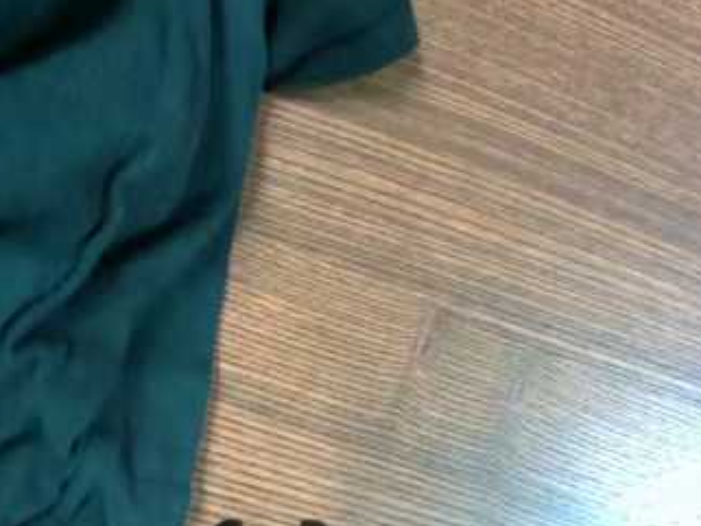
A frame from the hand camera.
Question: Compute the norm of the vector from pixel (9, 337) to pixel (520, 136). Use mm.
Answer: 169mm

Question: Does pixel (520, 136) sit beyond the 200mm mark from the camera? Reply YES or NO.
Answer: YES

Question: Find the depth of pixel (88, 439). Use mm.
Answer: 167mm

Question: Please estimate how far pixel (426, 103) lies from pixel (44, 147). Use mm.
Answer: 129mm

